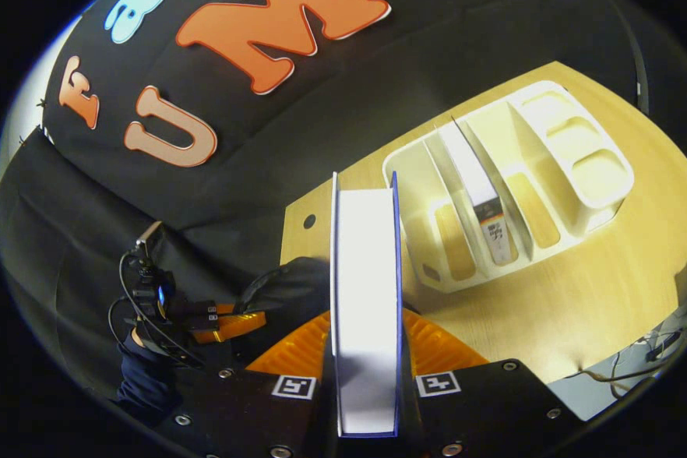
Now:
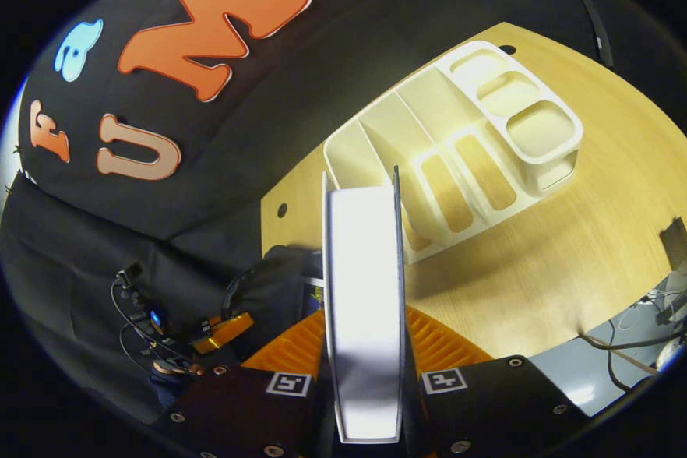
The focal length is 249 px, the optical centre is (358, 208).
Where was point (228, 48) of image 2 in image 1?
[297, 42]
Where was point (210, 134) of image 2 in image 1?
[253, 129]
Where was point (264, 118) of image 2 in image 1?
[314, 123]
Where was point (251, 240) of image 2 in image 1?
[269, 246]
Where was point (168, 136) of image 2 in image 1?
[209, 123]
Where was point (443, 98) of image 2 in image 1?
[505, 133]
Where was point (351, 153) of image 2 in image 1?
[408, 175]
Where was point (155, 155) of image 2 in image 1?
[189, 140]
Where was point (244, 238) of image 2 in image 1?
[262, 243]
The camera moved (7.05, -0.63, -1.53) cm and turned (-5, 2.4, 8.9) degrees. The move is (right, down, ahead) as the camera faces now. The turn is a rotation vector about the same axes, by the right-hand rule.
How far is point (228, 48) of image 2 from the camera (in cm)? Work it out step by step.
Match in image 1: (297, 42)
Lens distortion: too large to triangulate
Estimated depth ≈ 36.1 cm
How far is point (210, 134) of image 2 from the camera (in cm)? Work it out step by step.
Match in image 1: (253, 129)
Lens distortion: too large to triangulate
Estimated depth ≈ 57.5 cm
